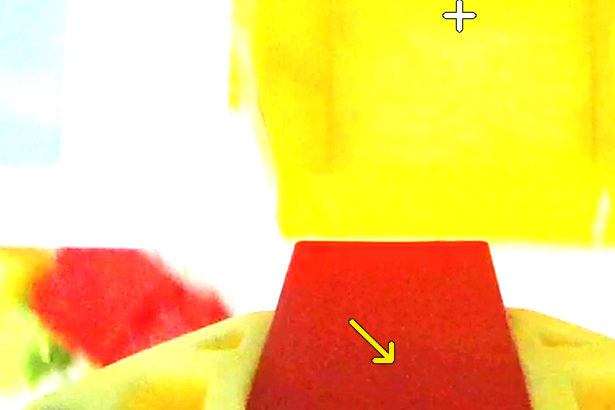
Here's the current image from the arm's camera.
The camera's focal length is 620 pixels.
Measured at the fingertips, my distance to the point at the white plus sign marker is 16.6 cm.
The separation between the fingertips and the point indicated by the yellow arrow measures 2.5 cm.
